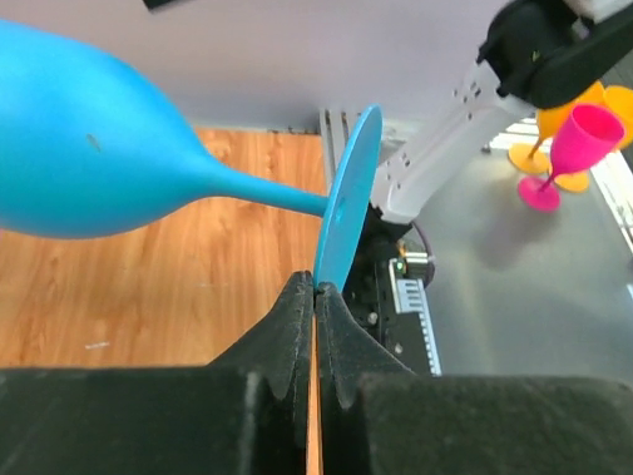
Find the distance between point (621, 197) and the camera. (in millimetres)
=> 863 millimetres
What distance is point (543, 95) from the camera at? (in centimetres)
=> 42.7 centimetres
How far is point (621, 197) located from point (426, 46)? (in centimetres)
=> 44.4 centimetres
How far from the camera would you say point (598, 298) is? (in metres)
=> 0.734 metres
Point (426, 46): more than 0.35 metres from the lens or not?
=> Yes
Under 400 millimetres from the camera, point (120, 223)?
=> Yes
